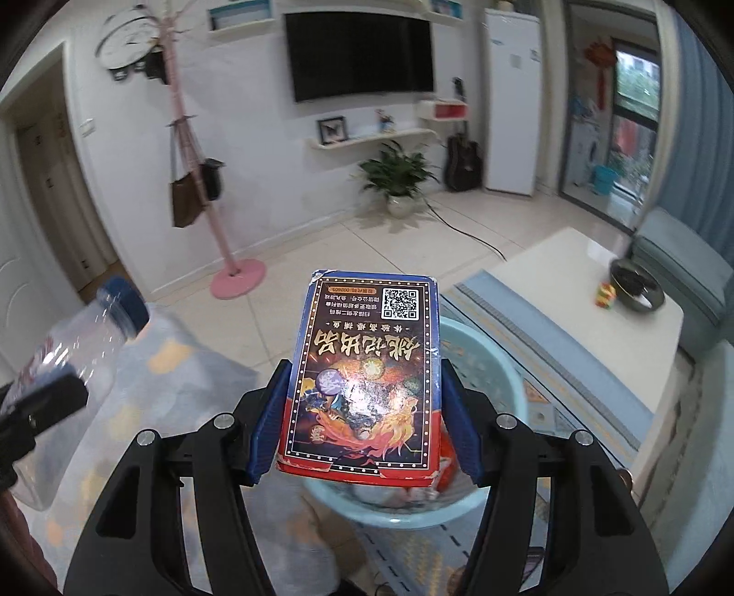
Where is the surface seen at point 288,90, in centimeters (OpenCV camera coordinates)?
(-45.7, -120.3, 126.2)

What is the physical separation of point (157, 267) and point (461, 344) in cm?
183.6

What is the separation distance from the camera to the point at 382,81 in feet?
4.681

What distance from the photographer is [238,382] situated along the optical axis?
28.2 cm

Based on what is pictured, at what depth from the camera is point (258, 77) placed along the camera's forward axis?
1.132 m

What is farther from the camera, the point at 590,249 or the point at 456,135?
the point at 456,135

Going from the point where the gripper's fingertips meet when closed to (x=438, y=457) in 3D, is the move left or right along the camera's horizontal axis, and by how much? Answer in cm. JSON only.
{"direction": "right", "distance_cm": 2.2}

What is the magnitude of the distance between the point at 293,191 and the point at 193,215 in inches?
27.22

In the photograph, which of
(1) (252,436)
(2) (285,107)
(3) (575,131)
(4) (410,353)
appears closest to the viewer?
(1) (252,436)

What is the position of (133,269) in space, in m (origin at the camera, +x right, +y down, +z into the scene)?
(-1.491, -0.188, 1.342)

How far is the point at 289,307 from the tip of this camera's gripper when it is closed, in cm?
127.9

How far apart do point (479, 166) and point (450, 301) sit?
78.01 inches

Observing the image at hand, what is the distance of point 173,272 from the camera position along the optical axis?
1514mm

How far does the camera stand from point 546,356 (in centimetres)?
56.9

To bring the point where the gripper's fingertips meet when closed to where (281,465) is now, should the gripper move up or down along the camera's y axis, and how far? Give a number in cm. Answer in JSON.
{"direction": "down", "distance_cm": 2.2}

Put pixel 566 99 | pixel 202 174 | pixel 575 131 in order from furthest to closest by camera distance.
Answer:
pixel 575 131, pixel 566 99, pixel 202 174

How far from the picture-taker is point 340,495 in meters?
0.216

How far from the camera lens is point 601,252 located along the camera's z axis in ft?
2.743

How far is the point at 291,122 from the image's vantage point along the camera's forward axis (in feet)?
4.588

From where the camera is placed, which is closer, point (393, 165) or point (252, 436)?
point (252, 436)

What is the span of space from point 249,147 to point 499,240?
1626 mm

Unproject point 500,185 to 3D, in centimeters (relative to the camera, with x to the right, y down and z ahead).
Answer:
(116.0, -98.4, 213.3)

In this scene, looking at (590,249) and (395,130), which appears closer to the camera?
(590,249)

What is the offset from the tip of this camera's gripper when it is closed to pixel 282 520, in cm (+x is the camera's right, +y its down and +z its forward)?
(-6.8, 13.8, 3.6)

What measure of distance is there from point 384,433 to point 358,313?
0.051 metres

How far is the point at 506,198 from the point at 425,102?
105.8cm

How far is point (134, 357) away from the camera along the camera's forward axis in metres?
0.238
